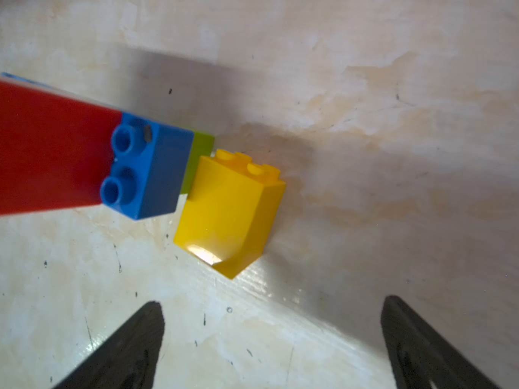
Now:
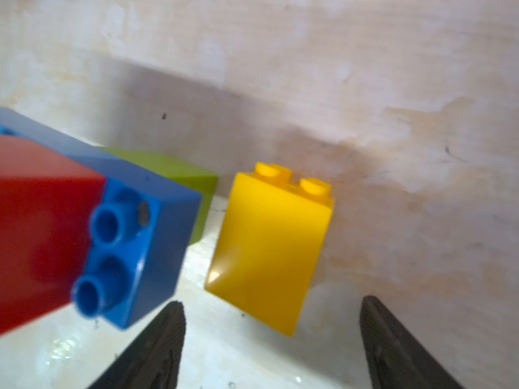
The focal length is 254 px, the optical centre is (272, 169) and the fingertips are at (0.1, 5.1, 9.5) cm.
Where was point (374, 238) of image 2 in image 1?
[340, 176]
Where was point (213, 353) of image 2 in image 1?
[213, 284]
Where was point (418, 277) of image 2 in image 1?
[377, 205]
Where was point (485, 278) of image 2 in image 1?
[431, 201]
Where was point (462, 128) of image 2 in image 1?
[409, 77]
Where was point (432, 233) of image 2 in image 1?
[387, 167]
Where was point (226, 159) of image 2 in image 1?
[220, 122]
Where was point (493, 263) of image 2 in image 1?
[437, 187]
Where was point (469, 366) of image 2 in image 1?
[420, 276]
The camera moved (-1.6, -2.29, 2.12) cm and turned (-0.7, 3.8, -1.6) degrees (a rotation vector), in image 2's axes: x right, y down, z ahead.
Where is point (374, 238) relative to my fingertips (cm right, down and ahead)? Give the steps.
Match in image 1: (340, 176)
Lens distortion: small
Without the rotation = (340, 176) rotated by (0.7, -3.8, 1.6) degrees = (322, 174)
Disparity in y = 174 − 238 = -64 px
Pixels from centre = 174 − 169 = 5 px
Depth = (focal length × move down − pixels from centre × move ahead) / disparity = (254 × (-2.29) − 5 × 2.12) / (-64) = (-581.66 − 10.6) / (-64) = -592.26 / (-64) = 9.3 cm
Right of the camera ≈ 3.7 cm
Down from the camera ≈ 2.3 cm
From the fingertips = (right, down, depth) − fingertips = (3.7, 2.3, 9.3) − (0.1, 5.1, 9.5) = (3.6, -2.8, -0.2) cm
Between the fingers? no
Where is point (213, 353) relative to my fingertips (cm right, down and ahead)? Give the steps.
Match in image 1: (213, 284)
Lens distortion: small
Without the rotation = (213, 284) rotated by (0.7, -3.8, 1.6) degrees = (192, 280)
Disparity in y = 280 − 353 = -73 px
Pixels from centre = 280 − 169 = 111 px
Depth = (focal length × move down − pixels from centre × move ahead) / disparity = (254 × (-2.29) − 111 × 2.12) / (-73) = (-581.66 − 235.32) / (-73) = -816.98 / (-73) = 11.2 cm
Right of the camera ≈ -2.6 cm
Down from the camera ≈ 7.6 cm
From the fingertips = (right, down, depth) − fingertips = (-2.6, 7.6, 11.2) − (0.1, 5.1, 9.5) = (-2.7, 2.5, 1.7) cm
Between the fingers? no
